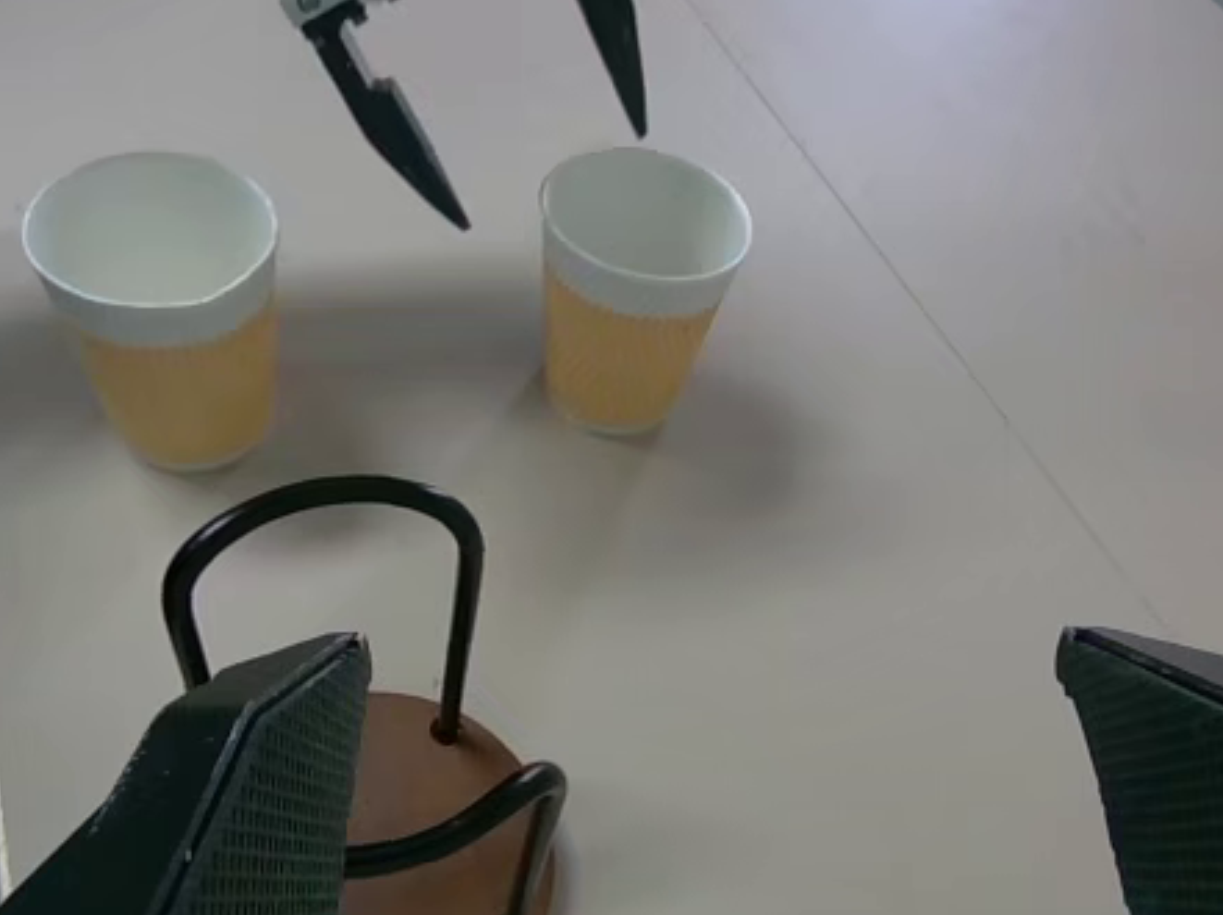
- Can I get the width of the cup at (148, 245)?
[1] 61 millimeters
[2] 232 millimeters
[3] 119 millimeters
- [1] 61 millimeters
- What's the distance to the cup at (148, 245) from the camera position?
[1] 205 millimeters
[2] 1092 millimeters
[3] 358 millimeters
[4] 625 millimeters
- [3] 358 millimeters
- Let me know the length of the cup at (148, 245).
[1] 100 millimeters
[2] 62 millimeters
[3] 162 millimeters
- [1] 100 millimeters
